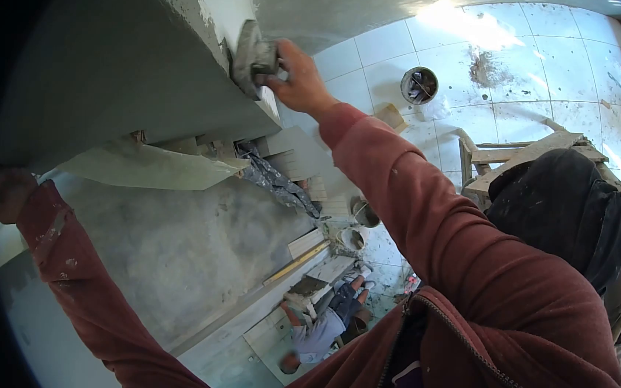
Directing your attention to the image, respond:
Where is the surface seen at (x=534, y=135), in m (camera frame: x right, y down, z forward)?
(1.558, -0.448, 0.971)

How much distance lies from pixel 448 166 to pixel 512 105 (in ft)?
2.413

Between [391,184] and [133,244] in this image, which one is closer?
[391,184]

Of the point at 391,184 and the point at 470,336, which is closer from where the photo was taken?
the point at 470,336

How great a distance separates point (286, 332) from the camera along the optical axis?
242.1 centimetres

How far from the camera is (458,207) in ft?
0.626

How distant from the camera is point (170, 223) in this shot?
1.726m

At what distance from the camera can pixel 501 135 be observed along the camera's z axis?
3.819 ft

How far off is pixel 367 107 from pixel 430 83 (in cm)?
63.0

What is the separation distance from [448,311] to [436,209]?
0.366 ft

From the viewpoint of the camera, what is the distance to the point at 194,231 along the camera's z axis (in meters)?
1.846

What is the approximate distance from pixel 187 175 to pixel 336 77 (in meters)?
1.872

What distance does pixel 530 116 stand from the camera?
95.1 centimetres

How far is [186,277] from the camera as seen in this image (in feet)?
5.732

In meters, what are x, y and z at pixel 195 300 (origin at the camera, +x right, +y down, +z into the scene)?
(-1.100, 0.967, 1.754)

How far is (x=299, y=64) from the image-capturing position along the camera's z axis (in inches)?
10.27

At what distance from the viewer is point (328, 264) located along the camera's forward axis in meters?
2.578

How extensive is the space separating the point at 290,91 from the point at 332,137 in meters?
0.082

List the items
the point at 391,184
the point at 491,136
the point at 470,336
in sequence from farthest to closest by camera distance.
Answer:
1. the point at 491,136
2. the point at 391,184
3. the point at 470,336

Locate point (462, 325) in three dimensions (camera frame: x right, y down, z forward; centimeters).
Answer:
(8.9, 7.9, 9.6)

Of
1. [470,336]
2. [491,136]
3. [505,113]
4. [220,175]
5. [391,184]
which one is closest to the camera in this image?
[470,336]

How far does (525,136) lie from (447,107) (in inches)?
25.78
